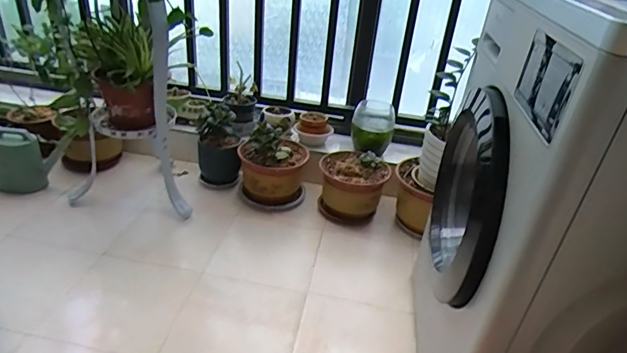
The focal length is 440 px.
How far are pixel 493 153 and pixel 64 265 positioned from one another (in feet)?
3.665

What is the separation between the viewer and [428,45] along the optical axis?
1561 mm

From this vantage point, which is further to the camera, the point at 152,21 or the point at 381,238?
the point at 381,238

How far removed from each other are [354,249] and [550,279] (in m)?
0.796

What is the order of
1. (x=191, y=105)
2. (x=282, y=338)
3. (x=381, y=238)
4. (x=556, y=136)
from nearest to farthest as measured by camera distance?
1. (x=556, y=136)
2. (x=282, y=338)
3. (x=381, y=238)
4. (x=191, y=105)

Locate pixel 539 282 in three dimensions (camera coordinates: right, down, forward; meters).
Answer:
(0.290, 0.136, 0.565)

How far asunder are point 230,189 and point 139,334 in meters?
0.551

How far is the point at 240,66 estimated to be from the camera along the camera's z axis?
1.632m

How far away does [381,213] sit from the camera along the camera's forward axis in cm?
148.0

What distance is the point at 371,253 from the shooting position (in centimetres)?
132.6

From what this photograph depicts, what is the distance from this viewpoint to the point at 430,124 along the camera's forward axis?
132.3cm

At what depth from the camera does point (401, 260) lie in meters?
1.295

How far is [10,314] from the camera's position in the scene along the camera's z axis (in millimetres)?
992

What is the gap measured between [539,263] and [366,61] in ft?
3.894

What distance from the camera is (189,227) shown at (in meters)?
1.347

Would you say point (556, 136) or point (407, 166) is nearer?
point (556, 136)

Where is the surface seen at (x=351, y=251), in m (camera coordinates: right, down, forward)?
(0.113, 0.223, 1.322)

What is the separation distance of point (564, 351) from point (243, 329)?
2.381 feet

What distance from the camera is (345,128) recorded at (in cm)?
164.2

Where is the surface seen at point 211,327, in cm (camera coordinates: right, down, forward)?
(-25.0, 37.0, 108.3)

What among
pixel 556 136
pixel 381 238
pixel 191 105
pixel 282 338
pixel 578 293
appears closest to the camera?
pixel 556 136

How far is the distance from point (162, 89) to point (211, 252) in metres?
0.483

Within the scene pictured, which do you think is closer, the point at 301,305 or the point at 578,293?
the point at 578,293
